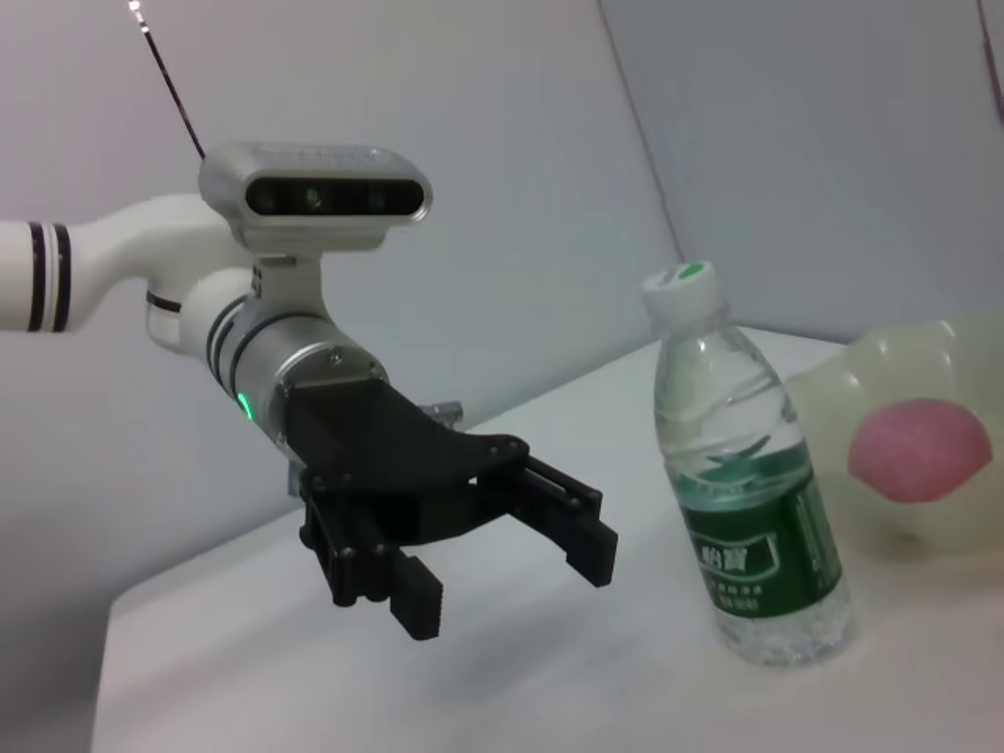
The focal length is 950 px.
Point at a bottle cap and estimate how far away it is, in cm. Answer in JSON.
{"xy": [681, 297], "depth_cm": 37.9}
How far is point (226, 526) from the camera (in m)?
0.843
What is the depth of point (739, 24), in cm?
70.4
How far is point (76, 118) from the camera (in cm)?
73.6
